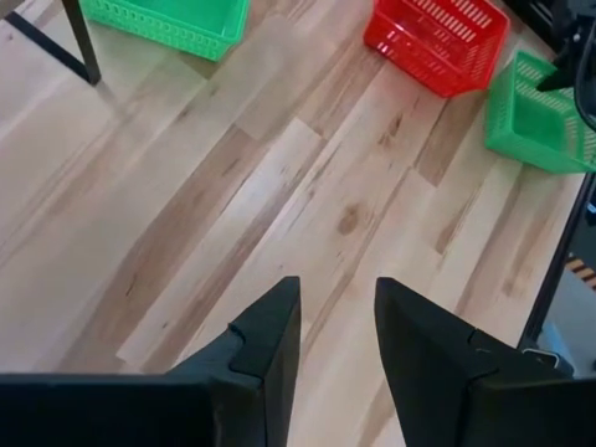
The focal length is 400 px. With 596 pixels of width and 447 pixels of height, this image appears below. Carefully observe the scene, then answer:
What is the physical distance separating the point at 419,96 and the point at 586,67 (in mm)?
169

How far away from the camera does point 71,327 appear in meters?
0.317

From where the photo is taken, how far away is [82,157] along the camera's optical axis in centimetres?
34.1

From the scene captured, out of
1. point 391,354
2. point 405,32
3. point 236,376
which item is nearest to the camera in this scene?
point 236,376

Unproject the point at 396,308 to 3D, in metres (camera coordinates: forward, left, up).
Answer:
(0.086, -0.021, -0.018)

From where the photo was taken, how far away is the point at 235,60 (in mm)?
400

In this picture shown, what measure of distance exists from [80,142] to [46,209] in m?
0.062

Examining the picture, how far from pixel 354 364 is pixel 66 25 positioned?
15.85 inches

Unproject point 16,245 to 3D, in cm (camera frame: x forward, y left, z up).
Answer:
(31.5, 21.8, -1.7)

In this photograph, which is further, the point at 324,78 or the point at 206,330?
the point at 324,78

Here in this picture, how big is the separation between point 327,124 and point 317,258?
0.141 m

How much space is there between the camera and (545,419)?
43 mm

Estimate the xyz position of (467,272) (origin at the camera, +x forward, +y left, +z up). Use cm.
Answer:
(44.3, -19.0, -5.5)

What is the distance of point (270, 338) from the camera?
2.72 inches

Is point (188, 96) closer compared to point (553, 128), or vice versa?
point (188, 96)

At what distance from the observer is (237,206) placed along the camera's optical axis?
0.376 m

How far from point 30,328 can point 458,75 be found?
46.5 cm

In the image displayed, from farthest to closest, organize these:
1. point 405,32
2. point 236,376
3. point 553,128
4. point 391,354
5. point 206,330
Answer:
1. point 553,128
2. point 405,32
3. point 206,330
4. point 391,354
5. point 236,376

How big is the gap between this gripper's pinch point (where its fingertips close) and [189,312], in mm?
266

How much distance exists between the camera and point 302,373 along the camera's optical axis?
36.7 cm

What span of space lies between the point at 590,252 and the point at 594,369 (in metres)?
0.449

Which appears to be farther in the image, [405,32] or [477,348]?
[405,32]

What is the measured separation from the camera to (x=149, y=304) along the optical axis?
33.7cm

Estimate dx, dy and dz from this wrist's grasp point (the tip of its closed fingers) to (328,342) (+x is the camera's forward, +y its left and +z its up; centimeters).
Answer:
(27.1, -1.6, -9.3)

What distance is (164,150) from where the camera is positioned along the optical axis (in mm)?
363

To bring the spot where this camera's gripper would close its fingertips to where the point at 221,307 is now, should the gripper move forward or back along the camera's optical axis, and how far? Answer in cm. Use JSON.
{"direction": "forward", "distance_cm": 24.6}

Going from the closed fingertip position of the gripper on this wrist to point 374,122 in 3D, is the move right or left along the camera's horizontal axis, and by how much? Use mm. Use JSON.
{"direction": "right", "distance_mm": 71}
